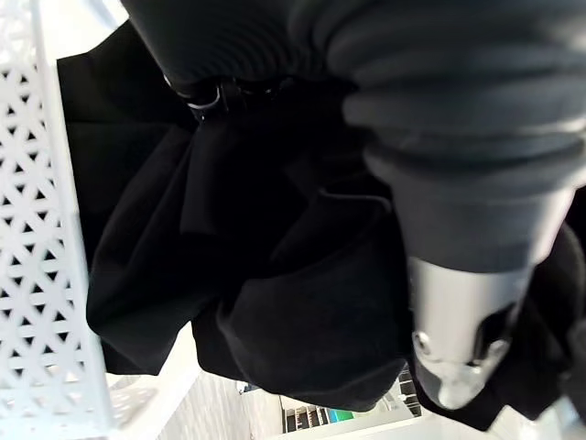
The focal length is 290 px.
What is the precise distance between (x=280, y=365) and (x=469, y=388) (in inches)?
2.64

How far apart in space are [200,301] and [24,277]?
0.312 feet

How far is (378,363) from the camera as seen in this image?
104mm

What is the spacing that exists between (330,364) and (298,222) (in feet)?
0.184

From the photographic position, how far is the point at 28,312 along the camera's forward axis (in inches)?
5.60

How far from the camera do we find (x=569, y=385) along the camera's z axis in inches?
2.86

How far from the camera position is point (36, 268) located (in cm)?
14.2

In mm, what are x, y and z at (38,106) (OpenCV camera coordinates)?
(-133, -65, 146)

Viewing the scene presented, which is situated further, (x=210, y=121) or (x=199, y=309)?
(x=199, y=309)

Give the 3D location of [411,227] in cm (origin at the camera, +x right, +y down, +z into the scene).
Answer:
(3.0, -0.2, 7.6)

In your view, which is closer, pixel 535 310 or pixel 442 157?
pixel 442 157

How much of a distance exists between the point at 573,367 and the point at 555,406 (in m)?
0.041

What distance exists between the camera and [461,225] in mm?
68

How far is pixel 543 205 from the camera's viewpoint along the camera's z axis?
6.3 cm

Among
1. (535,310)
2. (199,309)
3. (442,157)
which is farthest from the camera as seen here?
(199,309)

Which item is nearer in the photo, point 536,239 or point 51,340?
point 536,239

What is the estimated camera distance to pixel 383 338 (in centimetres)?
10.4

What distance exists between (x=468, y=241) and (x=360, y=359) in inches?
2.35

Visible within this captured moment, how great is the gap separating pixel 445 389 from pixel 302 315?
5.5 centimetres

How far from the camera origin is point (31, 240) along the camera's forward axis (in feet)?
0.465

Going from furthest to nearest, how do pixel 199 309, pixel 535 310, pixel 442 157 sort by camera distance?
pixel 199 309
pixel 535 310
pixel 442 157

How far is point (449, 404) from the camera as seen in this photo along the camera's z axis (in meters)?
0.101

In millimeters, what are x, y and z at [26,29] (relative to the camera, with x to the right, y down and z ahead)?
(-144, -108, 148)
